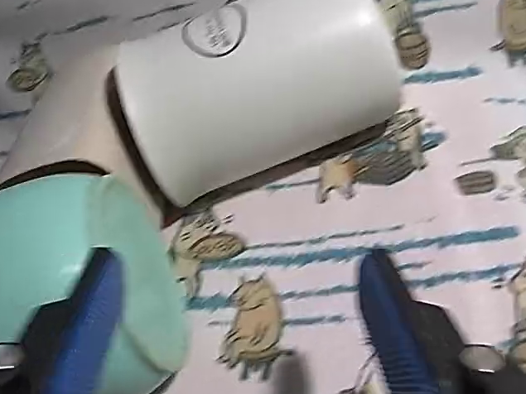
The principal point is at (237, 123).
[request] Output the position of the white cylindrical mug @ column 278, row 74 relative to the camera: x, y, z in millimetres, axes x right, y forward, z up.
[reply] 15, 196, 20
